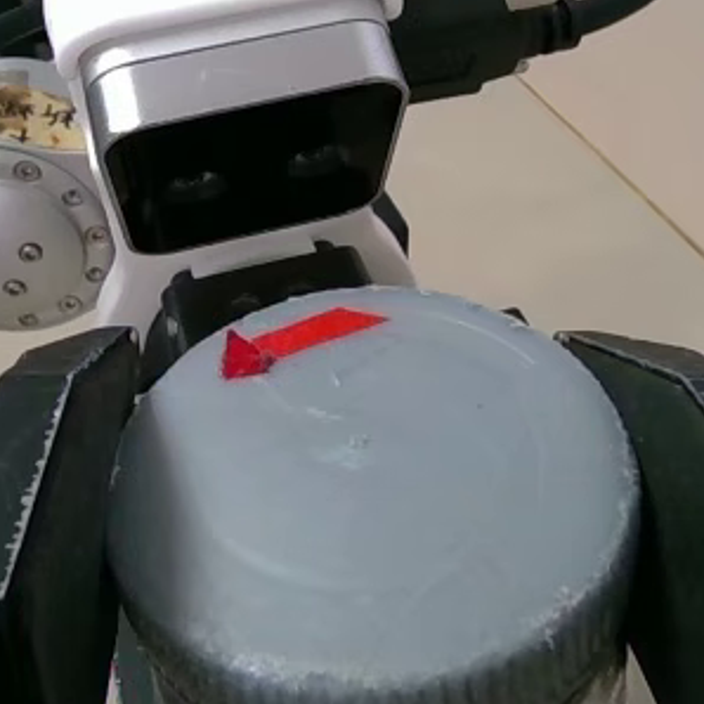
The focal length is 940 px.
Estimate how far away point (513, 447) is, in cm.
8.1
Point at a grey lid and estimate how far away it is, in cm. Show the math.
Position in the image: (374, 535)
Edge pixels: (117, 488), (629, 560)
Size in pixels = √((629 - 117)² + (560 - 488)²) = 517 px
Real size ≈ 4.4 cm
Depth = focal length · real size / size in pixels = 940 · 4.4 / 517 = 8.0 cm
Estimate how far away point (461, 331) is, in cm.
9.5
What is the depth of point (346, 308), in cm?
10.1
